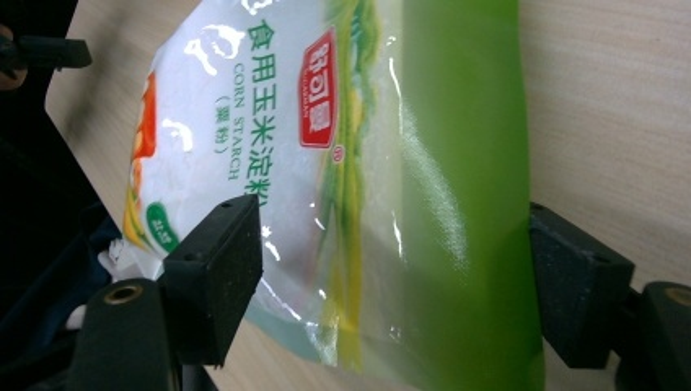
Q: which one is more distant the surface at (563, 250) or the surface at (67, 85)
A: surface at (67, 85)
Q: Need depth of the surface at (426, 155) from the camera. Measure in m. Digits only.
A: 0.08
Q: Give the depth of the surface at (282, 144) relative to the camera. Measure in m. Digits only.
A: 0.12
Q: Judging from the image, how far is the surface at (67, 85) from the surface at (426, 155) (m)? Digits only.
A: 0.50
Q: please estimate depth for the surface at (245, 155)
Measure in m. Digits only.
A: 0.13
